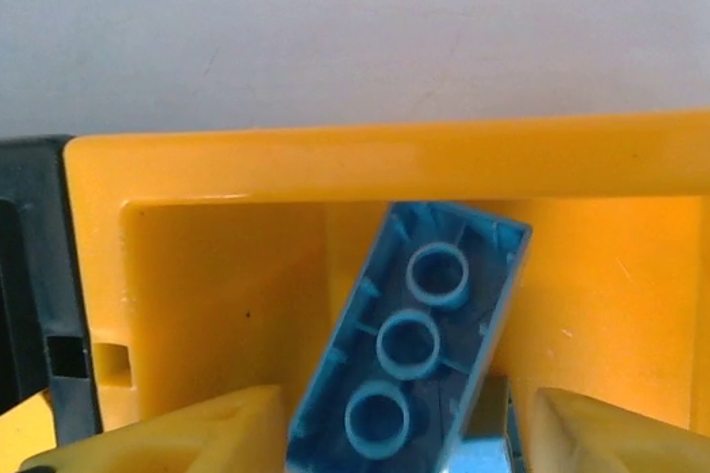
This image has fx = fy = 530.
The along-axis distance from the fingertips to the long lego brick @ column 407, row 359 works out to 0.5 inches.
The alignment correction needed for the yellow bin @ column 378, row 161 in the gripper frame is 0.2 inches to the left and 1.9 inches up.
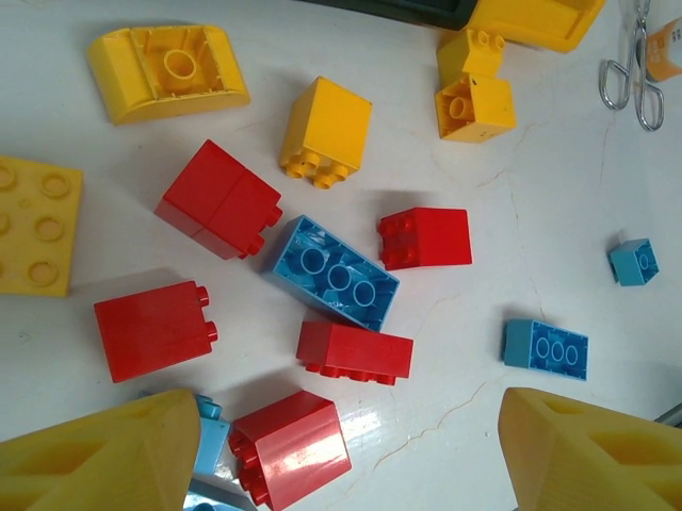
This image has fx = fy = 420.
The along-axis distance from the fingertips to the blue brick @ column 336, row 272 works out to 4.6 inches.
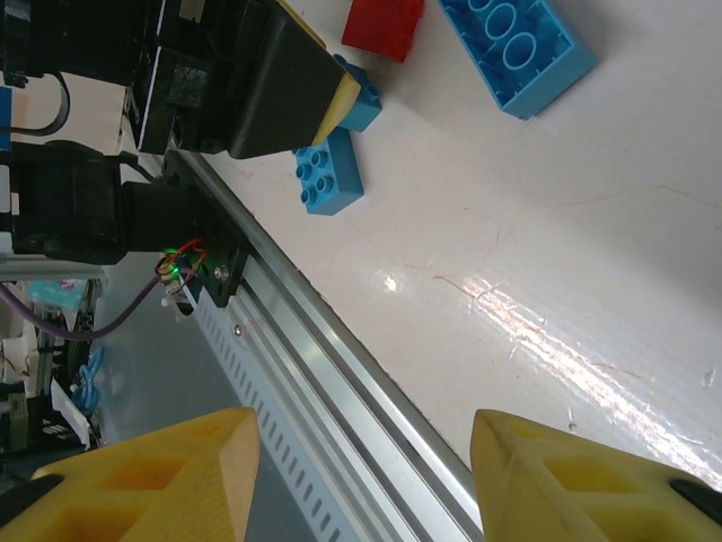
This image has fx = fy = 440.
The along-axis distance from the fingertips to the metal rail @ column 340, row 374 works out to 5.9 inches.
